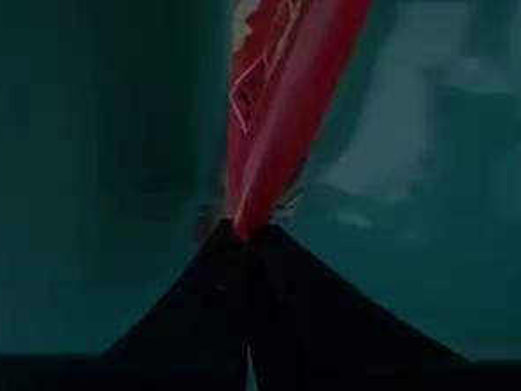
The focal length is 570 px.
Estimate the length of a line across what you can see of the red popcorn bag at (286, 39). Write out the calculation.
True span ≈ 2.1 cm
Edges: (233, 32), (351, 48)
Span in the image = sqrt((351 - 233)^2 + (48 - 32)^2) = 119 px
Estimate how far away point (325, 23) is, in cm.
9.0
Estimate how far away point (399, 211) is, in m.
0.198
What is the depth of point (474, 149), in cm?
17.7
